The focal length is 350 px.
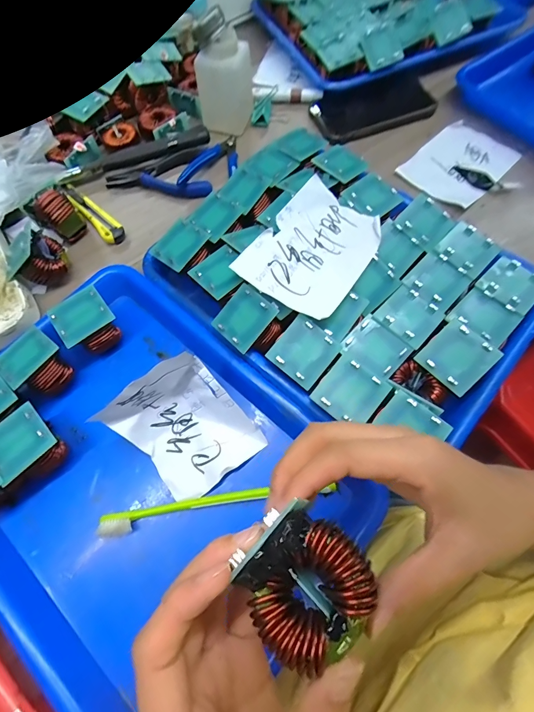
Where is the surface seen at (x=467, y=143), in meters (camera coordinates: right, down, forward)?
(0.258, -0.274, 0.449)

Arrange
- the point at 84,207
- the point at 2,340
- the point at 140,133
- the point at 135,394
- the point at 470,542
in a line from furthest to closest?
the point at 140,133, the point at 84,207, the point at 2,340, the point at 135,394, the point at 470,542

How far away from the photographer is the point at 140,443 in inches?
11.30

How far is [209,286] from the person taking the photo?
0.994 ft

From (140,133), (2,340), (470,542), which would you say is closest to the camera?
(470,542)

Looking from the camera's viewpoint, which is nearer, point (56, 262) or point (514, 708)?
point (514, 708)

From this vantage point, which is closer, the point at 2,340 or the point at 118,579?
the point at 118,579

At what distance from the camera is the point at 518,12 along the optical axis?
1.889 feet

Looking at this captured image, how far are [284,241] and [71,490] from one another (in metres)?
0.284

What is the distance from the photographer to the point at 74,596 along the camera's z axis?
26.3 centimetres

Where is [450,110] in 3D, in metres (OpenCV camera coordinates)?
(0.251, -0.338, 0.478)

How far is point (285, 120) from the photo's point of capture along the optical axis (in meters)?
0.465

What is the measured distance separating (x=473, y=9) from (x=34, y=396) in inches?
28.90

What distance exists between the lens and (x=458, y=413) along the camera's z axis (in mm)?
289

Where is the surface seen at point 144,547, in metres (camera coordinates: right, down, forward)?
(-0.098, 0.153, 0.276)

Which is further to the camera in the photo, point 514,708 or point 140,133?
point 140,133

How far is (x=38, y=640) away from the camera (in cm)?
23.5

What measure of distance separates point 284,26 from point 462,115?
29.0cm

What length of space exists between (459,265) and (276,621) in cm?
30.5

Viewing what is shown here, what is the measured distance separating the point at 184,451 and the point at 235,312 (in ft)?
0.415

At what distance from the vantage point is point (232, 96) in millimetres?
411

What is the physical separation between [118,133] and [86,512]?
44.3cm

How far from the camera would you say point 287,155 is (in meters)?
0.365
